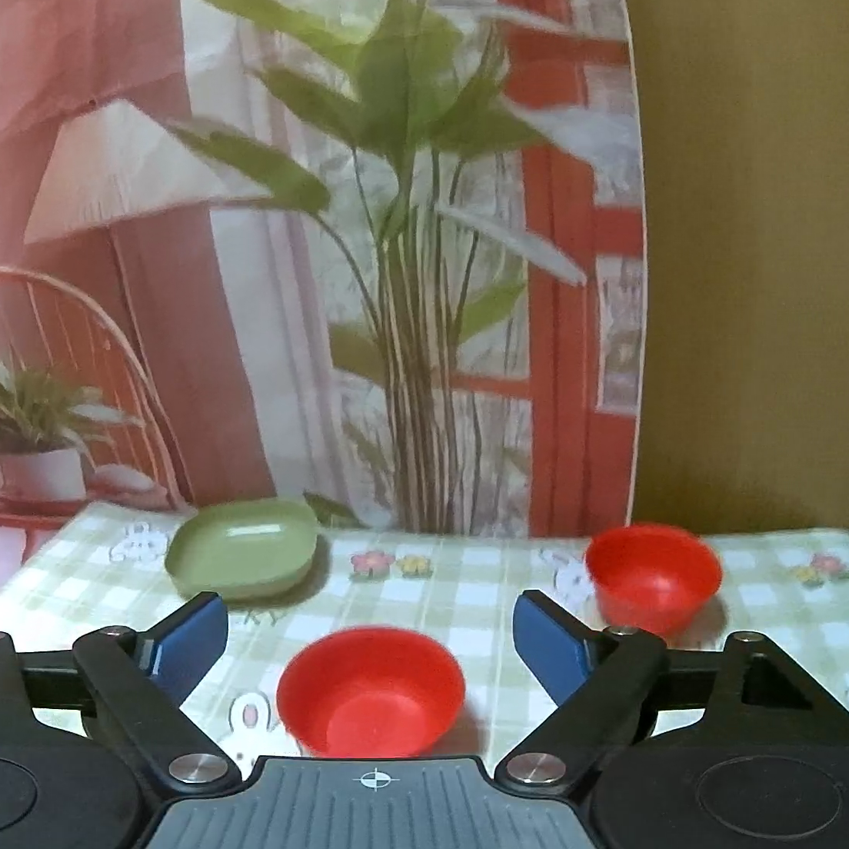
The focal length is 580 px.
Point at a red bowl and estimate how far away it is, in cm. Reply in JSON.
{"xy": [367, 689], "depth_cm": 38.4}
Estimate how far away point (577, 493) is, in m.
0.56
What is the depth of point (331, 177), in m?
0.46
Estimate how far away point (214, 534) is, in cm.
58.5
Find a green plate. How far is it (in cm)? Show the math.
Position in the image: (243, 551)
Edge pixels: (165, 556), (316, 545)
Size in pixels = sqrt((316 - 165)^2 + (556 - 545)^2) = 151 px
Actual size: about 14.8 cm
Distance from the camera = focal length * actual size / size in pixels = 580 * 14.8 / 151 = 56.8 cm
